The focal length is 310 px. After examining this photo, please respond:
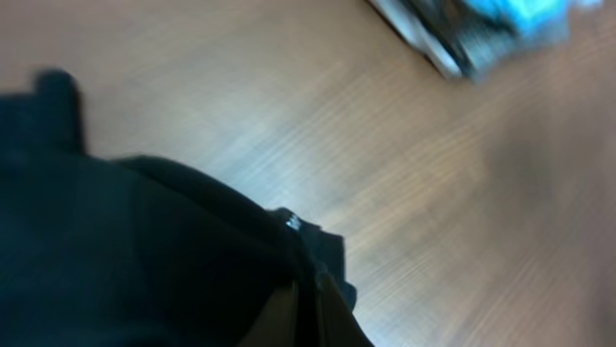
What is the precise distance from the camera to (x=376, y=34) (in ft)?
1.207

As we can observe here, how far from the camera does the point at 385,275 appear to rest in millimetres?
314

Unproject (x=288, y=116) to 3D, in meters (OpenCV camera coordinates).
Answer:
(-0.022, -0.060, 0.326)

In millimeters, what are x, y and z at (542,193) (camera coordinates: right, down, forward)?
(281, 23, 373)

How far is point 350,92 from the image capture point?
0.346 meters

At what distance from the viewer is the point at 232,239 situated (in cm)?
27.8

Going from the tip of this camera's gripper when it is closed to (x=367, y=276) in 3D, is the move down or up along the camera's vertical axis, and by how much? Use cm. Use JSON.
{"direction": "down", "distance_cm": 6.7}

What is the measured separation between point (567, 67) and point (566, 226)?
0.216m

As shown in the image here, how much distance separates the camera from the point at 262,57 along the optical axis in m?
0.332

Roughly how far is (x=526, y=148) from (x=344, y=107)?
0.237m

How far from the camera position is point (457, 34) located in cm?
32.8

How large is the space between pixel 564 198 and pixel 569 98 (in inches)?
5.38

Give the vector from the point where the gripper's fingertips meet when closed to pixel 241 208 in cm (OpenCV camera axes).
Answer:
(-6.2, -0.2, 19.4)

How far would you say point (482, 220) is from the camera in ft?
1.144

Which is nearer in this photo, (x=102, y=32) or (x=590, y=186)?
(x=102, y=32)

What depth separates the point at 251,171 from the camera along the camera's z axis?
0.306 m

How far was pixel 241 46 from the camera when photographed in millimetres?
329

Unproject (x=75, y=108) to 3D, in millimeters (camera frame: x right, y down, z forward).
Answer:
(-214, -60, 284)

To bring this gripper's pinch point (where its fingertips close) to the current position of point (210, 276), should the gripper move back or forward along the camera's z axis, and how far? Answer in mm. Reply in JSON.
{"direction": "forward", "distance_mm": 173}

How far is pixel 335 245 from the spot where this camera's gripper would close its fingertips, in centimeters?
21.7

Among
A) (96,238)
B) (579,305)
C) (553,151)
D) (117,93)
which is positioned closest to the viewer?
(96,238)

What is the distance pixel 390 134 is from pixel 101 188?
287mm

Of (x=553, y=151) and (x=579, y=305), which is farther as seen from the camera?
(x=553, y=151)

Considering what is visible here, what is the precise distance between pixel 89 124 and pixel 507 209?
445mm

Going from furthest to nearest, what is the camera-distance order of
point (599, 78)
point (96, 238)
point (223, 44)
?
point (599, 78)
point (223, 44)
point (96, 238)

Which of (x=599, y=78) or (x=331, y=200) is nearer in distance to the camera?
(x=331, y=200)

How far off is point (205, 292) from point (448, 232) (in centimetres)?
25.2
